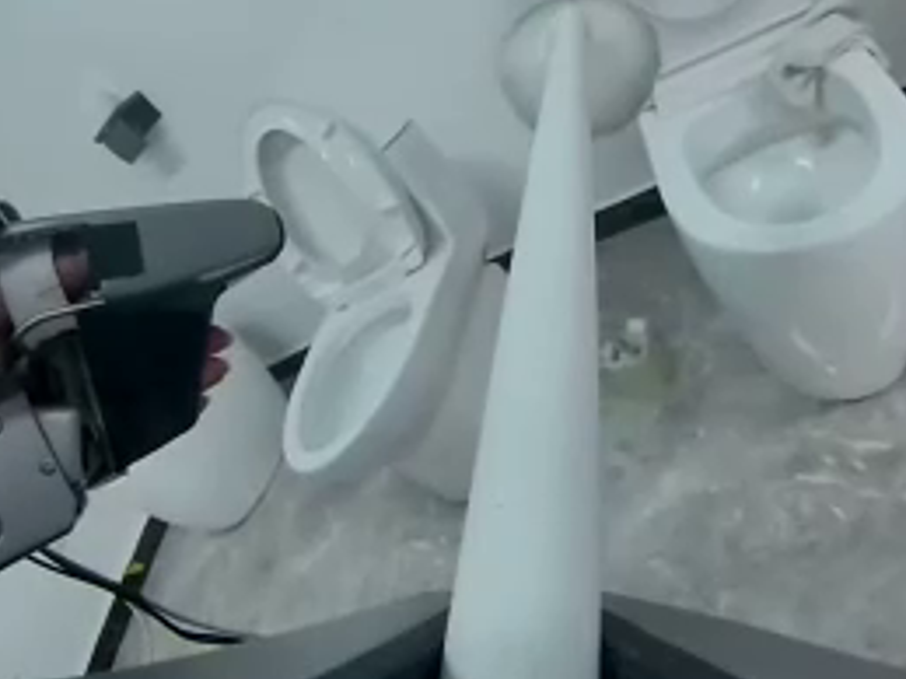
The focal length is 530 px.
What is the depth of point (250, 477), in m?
1.536
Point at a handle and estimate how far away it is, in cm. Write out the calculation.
Pixel: (522, 470)
Endpoints: (454, 568), (597, 586)
Size in the image = √((597 - 454)² + (586 - 568)²) = 144 px
Physical size ≈ 2.7 cm
Distance from the camera = focal length × physical size / size in the image = 530 × 2.7 / 144 = 9.9 cm
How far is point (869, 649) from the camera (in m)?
0.565
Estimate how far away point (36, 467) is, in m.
0.129
